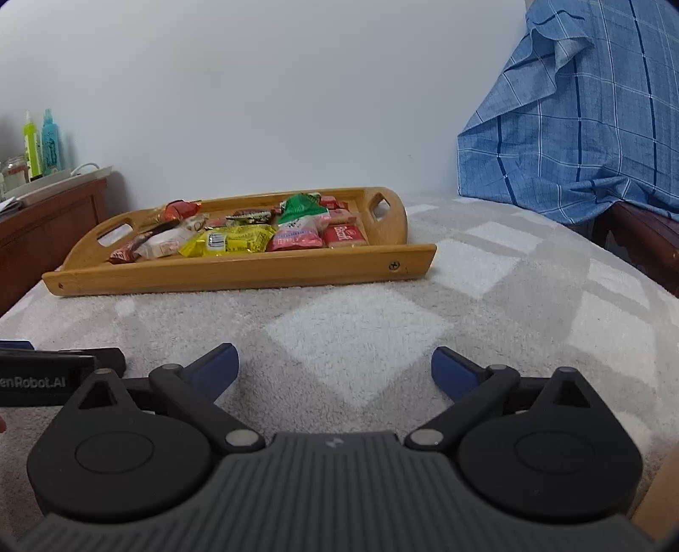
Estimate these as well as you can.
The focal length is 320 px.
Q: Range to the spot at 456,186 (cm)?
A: The depth is 69.0 cm.
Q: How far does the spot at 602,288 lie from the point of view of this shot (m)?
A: It's roughly 0.219 m from the lens.
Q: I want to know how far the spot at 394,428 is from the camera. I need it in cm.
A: Estimated at 12.7 cm.
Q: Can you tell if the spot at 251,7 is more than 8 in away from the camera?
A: Yes.
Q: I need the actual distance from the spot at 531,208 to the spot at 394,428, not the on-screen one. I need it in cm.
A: Estimated: 54.8 cm.
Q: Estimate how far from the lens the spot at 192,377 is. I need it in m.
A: 0.093 m from the camera.
